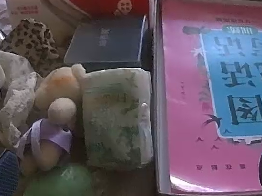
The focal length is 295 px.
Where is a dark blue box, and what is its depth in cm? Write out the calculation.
Location: (106, 45)
Edge pixels: (69, 46), (146, 41)
Span in pixels = √((146 - 69)² + (46 - 41)²) = 77 px
Actual span ≈ 7.7 cm
Depth = focal length × actual span / span in pixels = 295 × 7.7 / 77 = 29.5 cm
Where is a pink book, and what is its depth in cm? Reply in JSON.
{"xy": [242, 74], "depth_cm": 31.9}
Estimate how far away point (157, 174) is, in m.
0.204
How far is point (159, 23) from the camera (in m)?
0.387
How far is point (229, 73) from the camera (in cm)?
32.0
